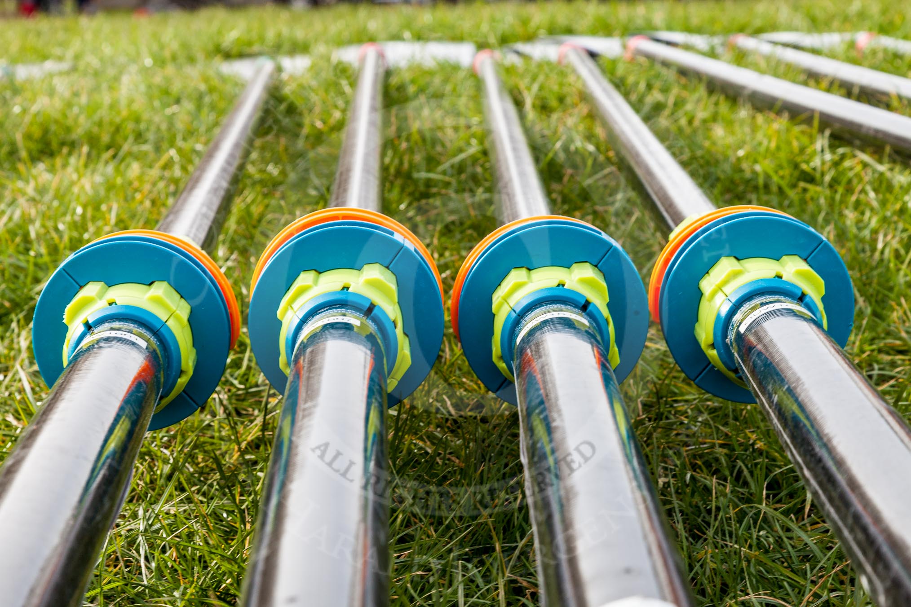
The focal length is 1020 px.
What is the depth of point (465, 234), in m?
1.116
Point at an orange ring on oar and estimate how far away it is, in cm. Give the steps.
Pixel: (341, 216)
Endpoints: (266, 245), (413, 234)
Apparent size = sqrt((413 - 266)^2 + (245 - 234)^2) = 147 px
Actual size: about 11.2 cm
Depth = focal length * actual size / apparent size = 1020 * 11.2 / 147 = 77.7 cm
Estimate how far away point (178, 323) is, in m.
0.752
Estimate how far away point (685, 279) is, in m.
0.778
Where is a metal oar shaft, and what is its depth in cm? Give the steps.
Pixel: (219, 169)
Endpoints: (185, 238), (271, 61)
Apparent size = sqrt((271 - 185)^2 + (238 - 61)^2) = 197 px
Actual size: about 19.7 cm
Depth = focal length * actual size / apparent size = 1020 * 19.7 / 197 = 102.0 cm
